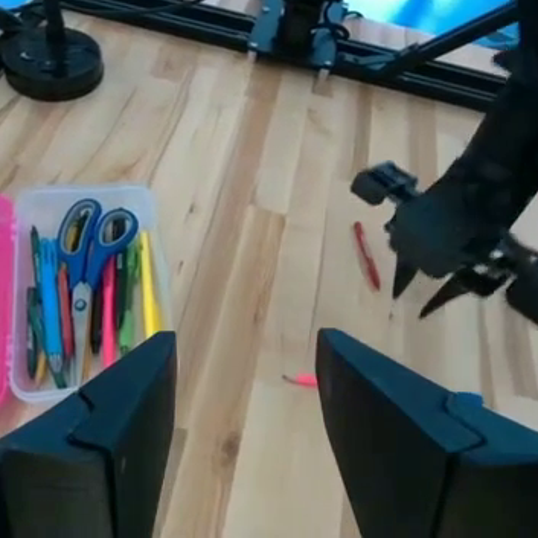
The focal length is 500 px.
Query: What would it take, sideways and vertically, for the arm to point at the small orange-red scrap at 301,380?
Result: 7.5 cm right / 18.9 cm down.
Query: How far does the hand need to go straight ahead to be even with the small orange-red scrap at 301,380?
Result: 28.5 cm.
